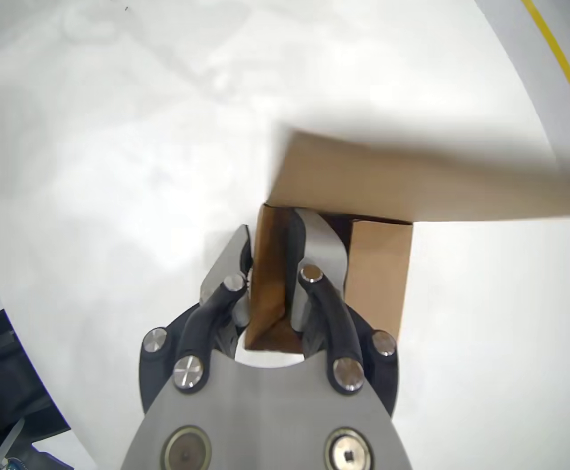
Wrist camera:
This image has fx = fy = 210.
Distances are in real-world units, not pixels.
The estimated distance from the point at <462, 239> to the point at <457, 79> is 0.17 metres.
From where the picture was taken, the point at <457, 79> is about 0.20 metres away.
Going straight from the point at <414, 77> to the point at <448, 370> covers 0.30 metres.
By my estimate, the point at <414, 77> is 0.20 metres from the camera.
Going straight from the point at <397, 14> to the point at <474, 297> covers 0.30 metres.
The depth at the point at <448, 370> is 0.20 metres.
Seen from the camera, the point at <397, 14> lies at a depth of 0.20 metres.
From the lens, the point at <462, 239> is about 0.20 metres away.
